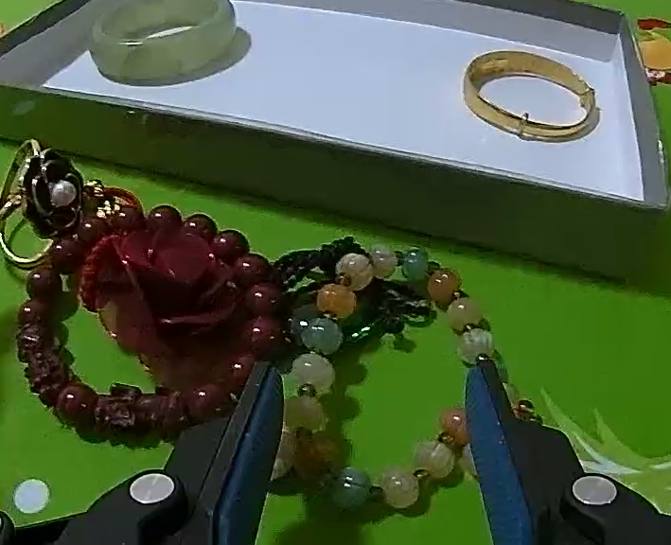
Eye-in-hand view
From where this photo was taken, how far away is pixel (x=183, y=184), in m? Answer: approximately 0.207 m
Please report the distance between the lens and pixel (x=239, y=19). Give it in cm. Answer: approximately 30.3 cm
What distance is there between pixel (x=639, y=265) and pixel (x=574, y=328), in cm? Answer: approximately 3.1 cm
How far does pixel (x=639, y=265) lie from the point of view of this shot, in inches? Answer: approximately 6.6 in
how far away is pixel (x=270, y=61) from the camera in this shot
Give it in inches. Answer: approximately 10.5 in
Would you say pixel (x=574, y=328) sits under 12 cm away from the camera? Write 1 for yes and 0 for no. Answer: 0
